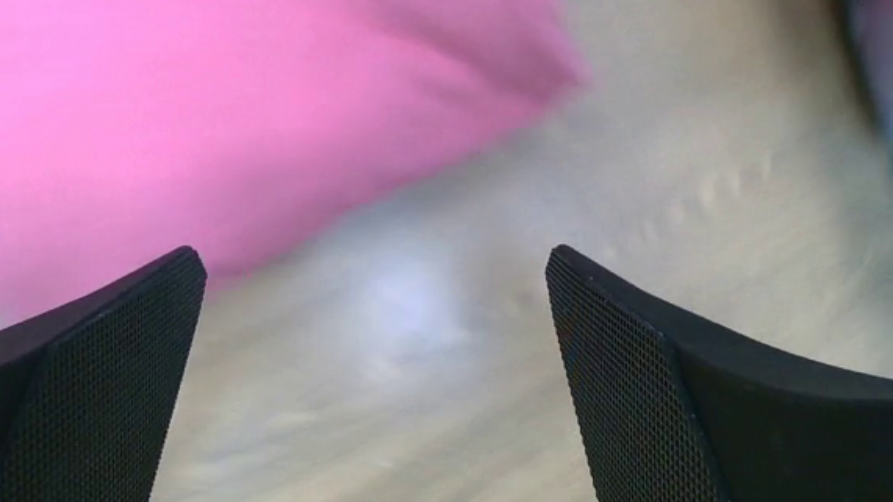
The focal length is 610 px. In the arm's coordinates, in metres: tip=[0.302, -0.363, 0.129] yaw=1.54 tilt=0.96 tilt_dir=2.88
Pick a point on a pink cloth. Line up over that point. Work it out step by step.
Pink cloth: pixel (144, 68)
Spot straight below the gripper: (297, 233)
Offset right in the image ≈ -0.063 m
Offset up in the image ≈ 0.069 m
Image right, in the arm's axes = (cos(yaw), sin(yaw)) = (cos(1.54), sin(1.54)) = (0.031, 1.000)
Image up, in the arm's axes = (-sin(yaw), cos(yaw)) = (-1.000, 0.031)
Move = offset right · image right + offset up · image up = -0.063 · (0.031, 1.000) + 0.069 · (-1.000, 0.031) = (-0.071, -0.061) m
Target = tip + move = (0.302, -0.363) + (-0.071, -0.061) = (0.231, -0.424) m
Distance to move = √((-0.071)² + (-0.061)²) = 0.094 m
Lined up before the move (within 0.02 m)? 0.094 ≥ 0.02, so no
